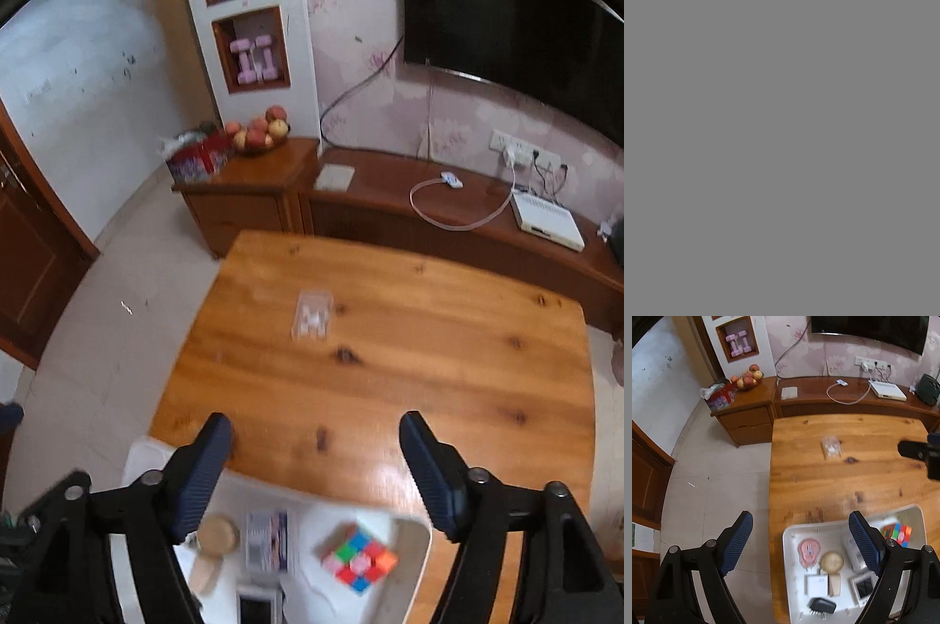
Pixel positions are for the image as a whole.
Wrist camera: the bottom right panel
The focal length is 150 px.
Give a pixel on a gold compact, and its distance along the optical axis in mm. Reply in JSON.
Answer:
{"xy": [831, 561], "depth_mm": 258}

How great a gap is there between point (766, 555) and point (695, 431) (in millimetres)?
1724

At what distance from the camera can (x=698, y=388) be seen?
181.8cm

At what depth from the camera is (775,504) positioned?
0.359 meters

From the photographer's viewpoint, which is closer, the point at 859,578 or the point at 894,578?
the point at 894,578

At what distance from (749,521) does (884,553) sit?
0.324 feet

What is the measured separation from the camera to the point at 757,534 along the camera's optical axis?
36.80 inches

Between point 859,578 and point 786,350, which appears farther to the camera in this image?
point 786,350

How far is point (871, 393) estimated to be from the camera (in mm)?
926

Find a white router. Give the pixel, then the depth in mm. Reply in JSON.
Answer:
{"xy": [888, 390], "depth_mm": 870}

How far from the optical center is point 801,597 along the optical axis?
0.238 m

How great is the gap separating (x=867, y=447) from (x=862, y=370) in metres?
1.126

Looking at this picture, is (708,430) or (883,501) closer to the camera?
(883,501)

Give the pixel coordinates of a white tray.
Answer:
(921, 524)

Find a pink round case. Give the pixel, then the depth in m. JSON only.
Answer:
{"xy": [808, 551], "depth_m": 0.277}

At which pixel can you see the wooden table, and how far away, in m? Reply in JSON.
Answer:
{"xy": [846, 482], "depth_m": 0.354}

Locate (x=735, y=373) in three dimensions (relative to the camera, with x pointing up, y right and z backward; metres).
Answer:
(0.821, -0.447, -0.987)

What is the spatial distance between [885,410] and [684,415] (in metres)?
2.415

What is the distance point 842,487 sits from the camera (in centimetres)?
34.9

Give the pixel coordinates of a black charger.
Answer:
(822, 606)

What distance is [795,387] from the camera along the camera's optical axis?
1.067 m

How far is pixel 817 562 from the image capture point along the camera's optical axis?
0.275m

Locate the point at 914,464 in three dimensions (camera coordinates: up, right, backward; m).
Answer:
(0.022, 0.410, -0.334)
